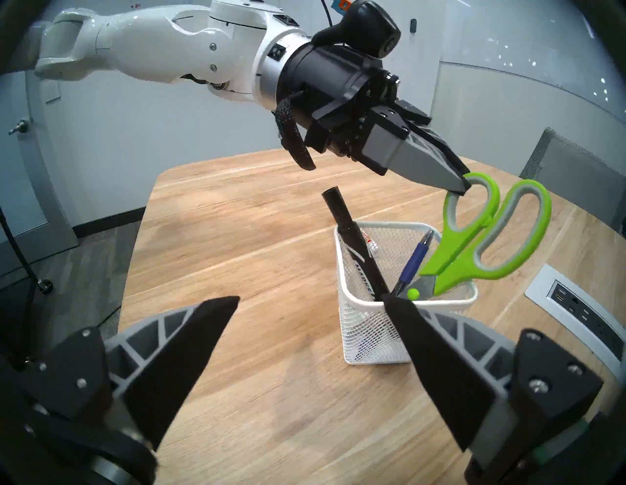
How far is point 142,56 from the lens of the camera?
19.6 centimetres

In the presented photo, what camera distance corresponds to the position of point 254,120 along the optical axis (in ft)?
6.128

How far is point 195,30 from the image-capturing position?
19.8cm

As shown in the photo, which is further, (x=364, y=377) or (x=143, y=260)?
(x=143, y=260)

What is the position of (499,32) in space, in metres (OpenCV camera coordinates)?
(1.723, -1.839, 1.565)

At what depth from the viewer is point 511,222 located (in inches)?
17.31

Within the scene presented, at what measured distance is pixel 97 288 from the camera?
120.8cm

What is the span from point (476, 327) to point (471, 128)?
9.364 ft

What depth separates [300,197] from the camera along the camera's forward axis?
0.506m

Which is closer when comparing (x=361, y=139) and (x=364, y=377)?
(x=361, y=139)

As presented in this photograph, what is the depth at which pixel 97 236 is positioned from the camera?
162.3cm

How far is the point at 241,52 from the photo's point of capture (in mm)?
201

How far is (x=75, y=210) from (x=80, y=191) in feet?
0.560

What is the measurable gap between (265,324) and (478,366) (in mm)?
227

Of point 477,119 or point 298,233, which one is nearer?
point 298,233

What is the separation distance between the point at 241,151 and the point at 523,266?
2000 mm

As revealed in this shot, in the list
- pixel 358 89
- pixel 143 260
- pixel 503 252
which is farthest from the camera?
pixel 503 252

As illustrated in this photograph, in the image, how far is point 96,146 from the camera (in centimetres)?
139.2

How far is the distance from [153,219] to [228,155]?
1647 millimetres

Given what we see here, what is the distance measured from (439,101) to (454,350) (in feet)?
10.064

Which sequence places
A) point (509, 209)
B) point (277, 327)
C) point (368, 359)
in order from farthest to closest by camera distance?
point (277, 327) > point (368, 359) > point (509, 209)

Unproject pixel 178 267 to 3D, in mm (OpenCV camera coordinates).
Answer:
(-185, 45, 323)

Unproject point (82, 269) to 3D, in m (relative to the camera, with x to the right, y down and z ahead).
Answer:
(-1.500, 0.225, 1.327)
